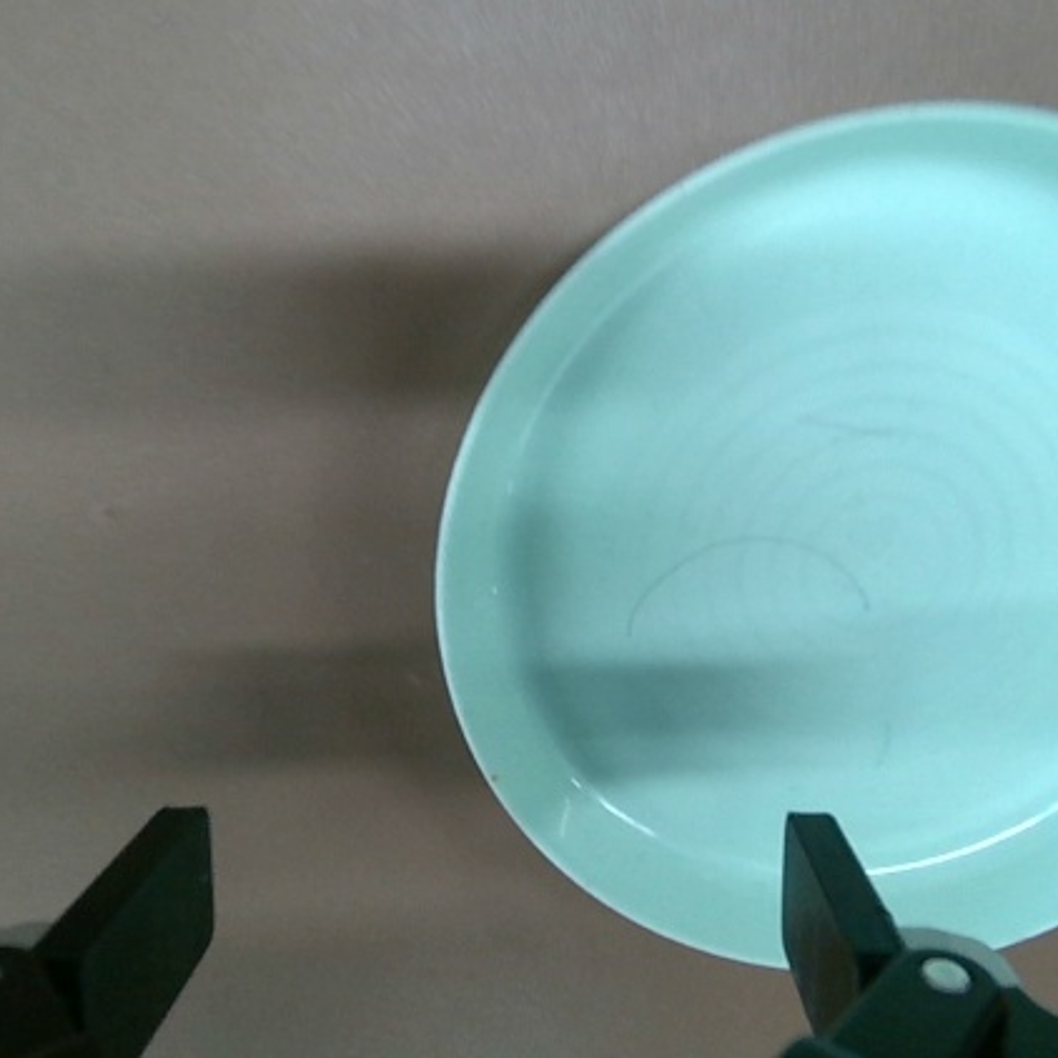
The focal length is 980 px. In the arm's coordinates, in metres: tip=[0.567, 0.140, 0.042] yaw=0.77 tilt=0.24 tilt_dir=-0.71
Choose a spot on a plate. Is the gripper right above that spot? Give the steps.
Plate: at (901, 495)
Going straight down, the gripper lands at: (508, 688)
Offset right in the image: about 0.084 m
Offset up in the image: about 0.039 m
Image right, in the arm's axes = (cos(yaw), sin(yaw)) = (cos(0.77), sin(0.77)) = (0.718, 0.696)
Image up, in the arm's axes = (-sin(yaw), cos(yaw)) = (-0.696, 0.718)
Move = offset right * image right + offset up * image up = 0.084 * (0.718, 0.696) + 0.039 * (-0.696, 0.718) = (0.033, 0.086) m
Target = tip + move = (0.567, 0.140) + (0.033, 0.086) = (0.600, 0.226) m
Distance to move = sqrt(0.033^2 + 0.086^2) = 0.092 m
Lined up (within 0.02 m)? 0.092 >= 0.02, so no
